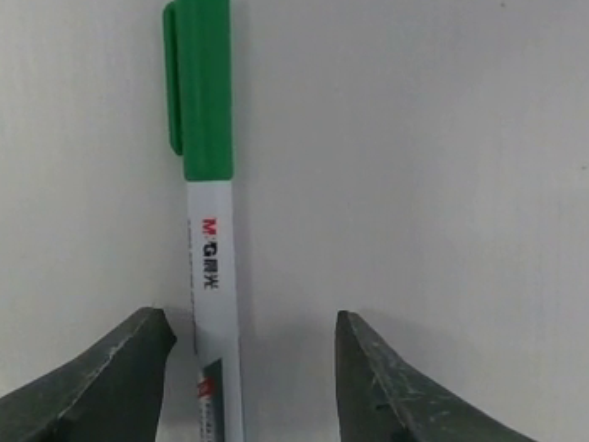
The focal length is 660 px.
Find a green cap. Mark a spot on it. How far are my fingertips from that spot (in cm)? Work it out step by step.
Where the fingertips would meet: pixel (282, 329), depth ≈ 14.9 cm
Green cap: pixel (198, 17), depth ≈ 13.9 cm
Forward = object depth - fingertip depth = 13.9 - 14.9 = -1.0 cm
Right of the fingertips ≈ -1.8 cm
Down from the fingertips ≈ -6.7 cm
Total distance = sqrt(forward^2 + right^2 + down^2) = sqrt((-1.0)^2 + (-1.8)^2 + (-6.7)^2) = 7.0 cm
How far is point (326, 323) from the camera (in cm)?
15.9
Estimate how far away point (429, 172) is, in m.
0.16
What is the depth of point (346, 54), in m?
0.15
